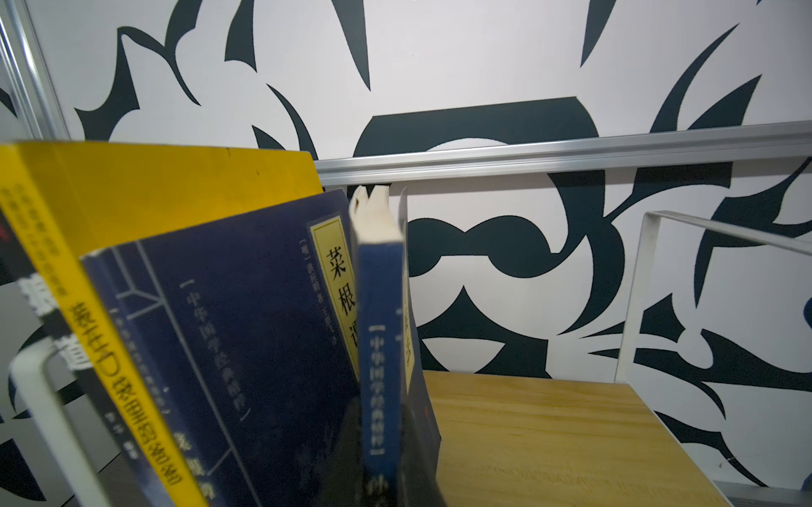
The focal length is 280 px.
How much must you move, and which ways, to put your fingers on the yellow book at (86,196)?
Left 8.3 centimeters / up 6.7 centimeters / forward 1.2 centimeters
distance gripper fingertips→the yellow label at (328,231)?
Roughly 9.9 centimeters
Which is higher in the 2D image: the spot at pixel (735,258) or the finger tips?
The spot at pixel (735,258)
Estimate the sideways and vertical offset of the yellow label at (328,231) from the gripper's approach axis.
Left 3.7 centimeters / up 2.7 centimeters
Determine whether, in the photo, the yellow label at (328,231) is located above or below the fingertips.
Above
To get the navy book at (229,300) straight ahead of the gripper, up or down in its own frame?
Up
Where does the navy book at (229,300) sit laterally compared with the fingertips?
Left 5.8 centimeters
